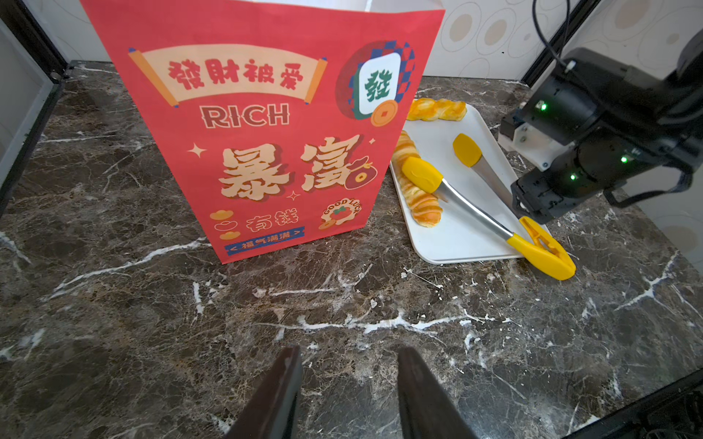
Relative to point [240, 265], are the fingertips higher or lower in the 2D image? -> lower
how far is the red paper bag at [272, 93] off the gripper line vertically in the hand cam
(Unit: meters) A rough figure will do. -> 0.08 up
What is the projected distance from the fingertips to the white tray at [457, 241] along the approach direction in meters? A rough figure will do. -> 0.28
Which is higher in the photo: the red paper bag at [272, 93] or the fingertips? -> the red paper bag at [272, 93]
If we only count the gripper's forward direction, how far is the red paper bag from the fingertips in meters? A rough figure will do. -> 0.12
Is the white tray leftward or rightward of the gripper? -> right
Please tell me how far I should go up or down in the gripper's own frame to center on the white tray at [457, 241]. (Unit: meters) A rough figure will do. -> 0.13 down
